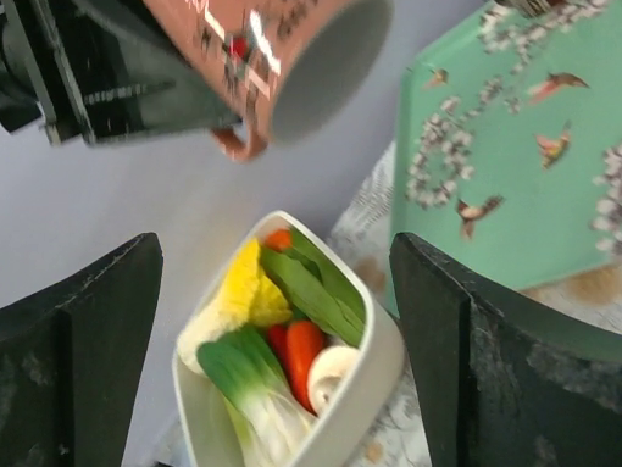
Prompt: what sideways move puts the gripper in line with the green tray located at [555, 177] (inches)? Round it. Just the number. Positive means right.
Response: +10

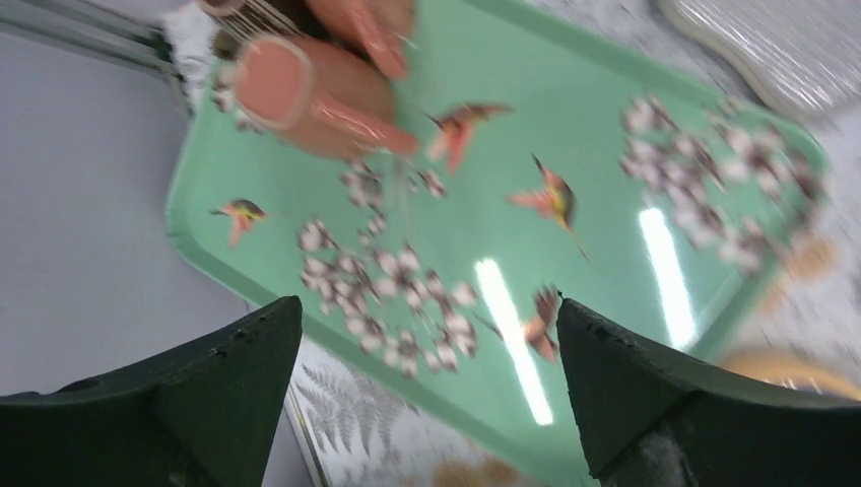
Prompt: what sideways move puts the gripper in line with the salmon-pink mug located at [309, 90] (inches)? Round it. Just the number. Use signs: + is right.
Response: -3

